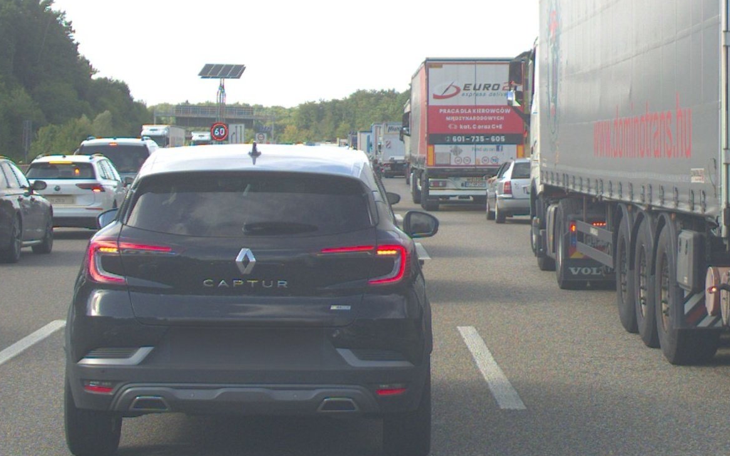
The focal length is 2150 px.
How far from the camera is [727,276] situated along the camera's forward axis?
562 inches

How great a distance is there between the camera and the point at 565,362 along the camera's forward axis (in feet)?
51.9

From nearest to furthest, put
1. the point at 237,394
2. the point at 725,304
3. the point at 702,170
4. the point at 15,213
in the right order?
the point at 237,394 < the point at 702,170 < the point at 725,304 < the point at 15,213

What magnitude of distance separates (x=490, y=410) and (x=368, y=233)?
2.96m

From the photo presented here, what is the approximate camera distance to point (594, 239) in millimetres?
22972

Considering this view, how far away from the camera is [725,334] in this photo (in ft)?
48.7

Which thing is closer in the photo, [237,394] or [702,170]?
[237,394]

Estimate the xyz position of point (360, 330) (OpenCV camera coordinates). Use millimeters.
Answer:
(-21, 470, 9949)

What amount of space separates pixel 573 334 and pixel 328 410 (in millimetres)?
8473

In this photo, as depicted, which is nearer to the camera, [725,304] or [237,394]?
[237,394]

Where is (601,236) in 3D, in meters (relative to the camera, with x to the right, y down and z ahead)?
(2.57, 0.09, 23.20)

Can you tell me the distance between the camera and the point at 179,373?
390 inches

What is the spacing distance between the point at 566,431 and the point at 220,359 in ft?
8.73

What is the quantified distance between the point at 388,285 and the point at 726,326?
5.48 m

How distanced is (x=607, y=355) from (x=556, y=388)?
252 cm

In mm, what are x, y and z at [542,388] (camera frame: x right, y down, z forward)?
(1157, 1043, 14025)

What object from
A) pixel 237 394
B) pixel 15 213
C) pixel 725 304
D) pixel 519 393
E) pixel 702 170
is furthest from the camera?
pixel 15 213

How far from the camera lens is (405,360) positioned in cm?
998

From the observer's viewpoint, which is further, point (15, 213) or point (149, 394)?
point (15, 213)

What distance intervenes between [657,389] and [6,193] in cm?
1568

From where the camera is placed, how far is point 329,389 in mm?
9865

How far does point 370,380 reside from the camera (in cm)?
993

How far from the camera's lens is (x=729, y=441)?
12.1 m
